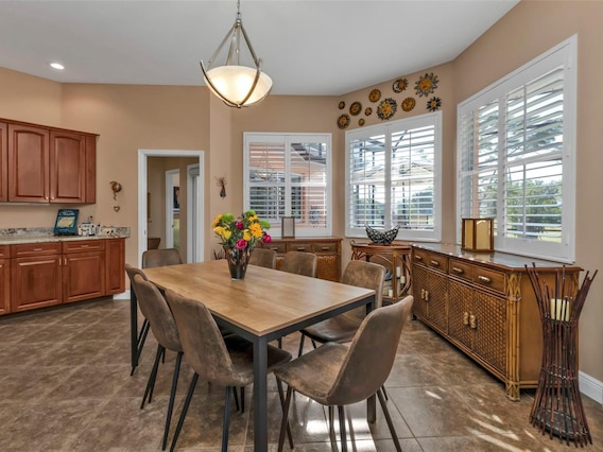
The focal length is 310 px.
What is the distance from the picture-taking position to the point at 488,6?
8.98ft

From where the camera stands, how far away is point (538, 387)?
1.84 m

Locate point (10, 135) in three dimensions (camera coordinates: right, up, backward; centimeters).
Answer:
(-355, 111, -376)

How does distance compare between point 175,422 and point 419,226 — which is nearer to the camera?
point 175,422

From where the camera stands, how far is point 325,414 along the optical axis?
1967mm

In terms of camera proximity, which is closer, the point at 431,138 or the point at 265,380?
the point at 265,380

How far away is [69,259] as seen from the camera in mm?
3989

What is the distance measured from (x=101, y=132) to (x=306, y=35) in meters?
3.28

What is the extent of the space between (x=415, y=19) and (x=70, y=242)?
4.75 metres

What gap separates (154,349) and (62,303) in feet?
6.84

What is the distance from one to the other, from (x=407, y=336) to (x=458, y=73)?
122 inches

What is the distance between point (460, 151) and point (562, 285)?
2054 mm

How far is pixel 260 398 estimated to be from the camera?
129 cm

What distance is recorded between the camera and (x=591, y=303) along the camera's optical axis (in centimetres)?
208

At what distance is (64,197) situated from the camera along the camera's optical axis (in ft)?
13.8

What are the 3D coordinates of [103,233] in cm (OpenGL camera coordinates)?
(-284, -11, -443)

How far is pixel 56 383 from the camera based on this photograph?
7.55ft

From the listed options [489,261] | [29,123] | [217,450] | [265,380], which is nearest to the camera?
[265,380]

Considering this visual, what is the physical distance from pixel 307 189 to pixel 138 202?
254 cm

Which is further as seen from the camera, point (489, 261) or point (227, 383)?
point (489, 261)

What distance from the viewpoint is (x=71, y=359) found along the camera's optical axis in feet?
8.81

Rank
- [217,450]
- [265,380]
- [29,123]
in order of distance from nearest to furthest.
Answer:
[265,380] → [217,450] → [29,123]

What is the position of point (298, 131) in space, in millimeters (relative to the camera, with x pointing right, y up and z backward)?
(-39, 1514, -4868)
